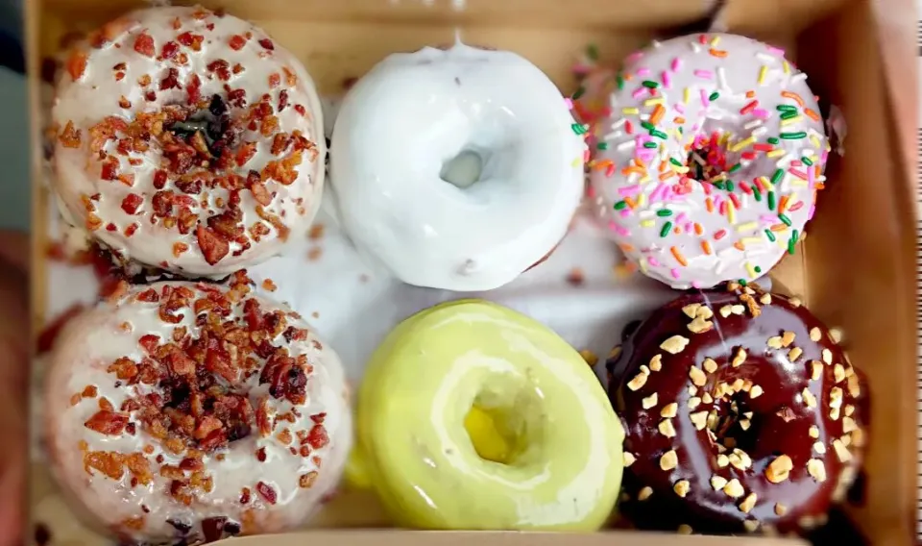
**the yellow glazed donut at (x=486, y=425), width
Use a full sentence.**
Width-wise, the yellow glazed donut at (x=486, y=425) comes in at 85 mm.

**How much is the distance from the donut at (x=188, y=142) to the yellow glazed donut at (x=486, y=425)? Use a full sentence.**
The Euclidean distance from the donut at (x=188, y=142) to the yellow glazed donut at (x=486, y=425) measures 135 mm.

**Planning a pinch grasp on the donut at (x=188, y=142): how wide is it? Tell me briefly.**
The estimated width of the donut at (x=188, y=142) is 89 mm.

**Along the viewing direction, how far away is the chocolate glazed donut at (x=736, y=414)? Use a full sentence.**
From the viewpoint of this photo, the chocolate glazed donut at (x=736, y=414) is 437 mm away.

